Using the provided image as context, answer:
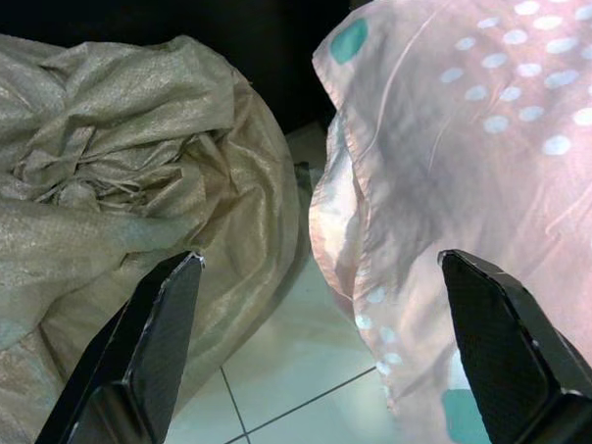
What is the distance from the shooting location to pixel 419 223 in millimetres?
289

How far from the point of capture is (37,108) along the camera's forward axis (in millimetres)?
351

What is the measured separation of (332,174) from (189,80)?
0.163m

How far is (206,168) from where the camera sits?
1.451 ft

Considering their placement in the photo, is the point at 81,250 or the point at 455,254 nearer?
the point at 455,254

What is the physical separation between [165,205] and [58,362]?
219mm

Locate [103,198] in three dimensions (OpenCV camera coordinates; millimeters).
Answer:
(-173, -21, 363)

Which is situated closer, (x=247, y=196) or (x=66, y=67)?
(x=66, y=67)

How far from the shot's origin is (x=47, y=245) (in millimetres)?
302

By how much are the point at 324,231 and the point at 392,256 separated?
107mm

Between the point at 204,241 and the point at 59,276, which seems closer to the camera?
the point at 59,276

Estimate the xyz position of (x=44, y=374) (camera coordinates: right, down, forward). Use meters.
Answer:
(-0.266, 0.162, 0.429)

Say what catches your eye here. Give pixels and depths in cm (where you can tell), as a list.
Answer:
- tiled floor (293, 383)
- crumpled tan sack (106, 176): 36.7 cm

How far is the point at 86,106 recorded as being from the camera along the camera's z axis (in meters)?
0.356

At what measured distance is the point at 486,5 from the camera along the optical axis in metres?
0.329

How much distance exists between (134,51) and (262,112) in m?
0.191

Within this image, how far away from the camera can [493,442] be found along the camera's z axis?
0.084m

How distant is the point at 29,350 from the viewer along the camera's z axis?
41.2cm
